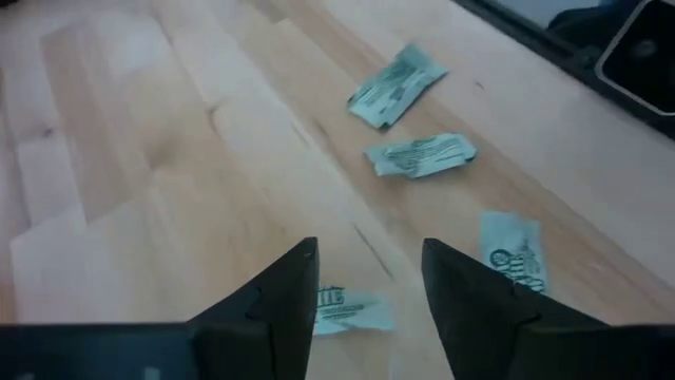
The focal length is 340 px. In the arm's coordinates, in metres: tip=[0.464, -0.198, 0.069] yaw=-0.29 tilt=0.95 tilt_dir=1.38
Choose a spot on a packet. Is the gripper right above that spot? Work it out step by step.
Packet: at (348, 310)
Spot straight below the gripper: (380, 299)
Offset right in the picture ~ -0.014 m
Offset up in the picture ~ -0.007 m
Picture right, in the arm's axes = (cos(yaw), sin(yaw)) = (cos(-0.29), sin(-0.29)) = (0.958, -0.286)
Picture up, in the arm's axes = (-sin(yaw), cos(yaw)) = (0.286, 0.958)
Move = offset right * picture right + offset up * picture up = -0.014 * (0.958, -0.286) + (-0.007) * (0.286, 0.958) = (-0.015, -0.003) m
Target = tip + move = (0.464, -0.198) + (-0.015, -0.003) = (0.449, -0.201) m
Length of the move = sqrt((-0.015)**2 + (-0.003)**2) = 0.015 m
Lined up (within 0.02 m)? 0.015 < 0.02, so yes
